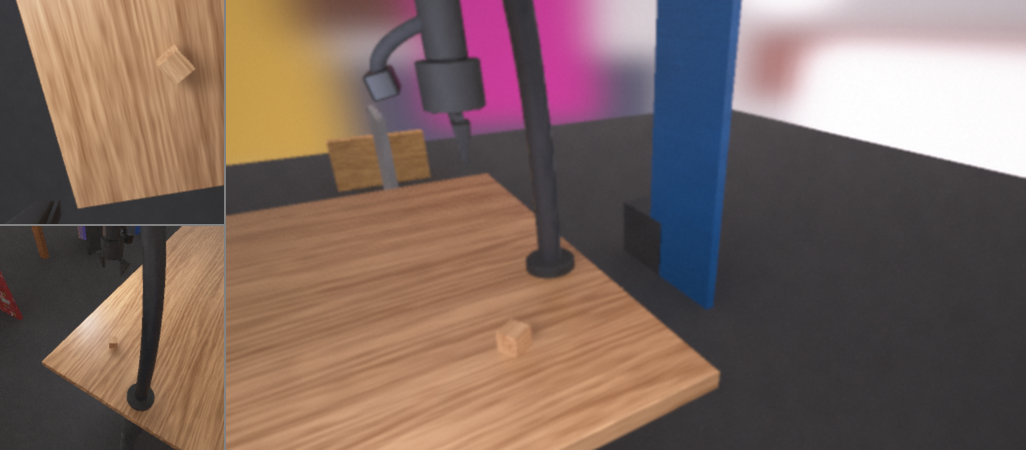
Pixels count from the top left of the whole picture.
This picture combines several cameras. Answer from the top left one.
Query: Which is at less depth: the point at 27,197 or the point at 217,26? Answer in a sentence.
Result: That's the point at 217,26.
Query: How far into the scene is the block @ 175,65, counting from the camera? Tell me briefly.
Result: Around 32.8 cm.
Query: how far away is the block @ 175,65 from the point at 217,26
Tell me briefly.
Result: Around 8.2 cm.
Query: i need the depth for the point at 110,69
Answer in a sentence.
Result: Its depth is about 37.3 cm.
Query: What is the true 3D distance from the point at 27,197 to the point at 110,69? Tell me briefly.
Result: Best guess: 127.7 cm.
